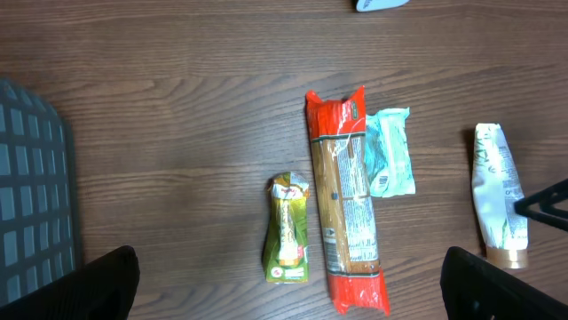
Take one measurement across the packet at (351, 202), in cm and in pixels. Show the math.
Real span ≈ 7.0 cm
Edge pixels: (318, 206), (371, 200)
Span in the image = √((371 - 318)² + (206 - 200)²) = 53 px
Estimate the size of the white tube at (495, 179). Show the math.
Real span ≈ 21.0 cm
Edge pixels: (487, 123), (508, 267)
Span in the image = √((508 - 487)² + (267 - 123)²) = 146 px
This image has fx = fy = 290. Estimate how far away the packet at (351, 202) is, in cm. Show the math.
Depth = focal length × real span / span in the image = 290 × 7.0 / 53 = 38.3 cm
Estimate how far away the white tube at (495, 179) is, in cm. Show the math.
Depth = focal length × real span / span in the image = 290 × 21.0 / 146 = 41.7 cm
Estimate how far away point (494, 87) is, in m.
0.461
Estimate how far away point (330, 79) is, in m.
0.423
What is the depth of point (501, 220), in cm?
41.4
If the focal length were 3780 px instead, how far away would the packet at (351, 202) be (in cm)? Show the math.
Depth = focal length × real span / span in the image = 3780 × 7.0 / 53 = 499.2 cm
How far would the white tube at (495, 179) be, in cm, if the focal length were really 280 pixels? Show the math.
Depth = focal length × real span / span in the image = 280 × 21.0 / 146 = 40.3 cm
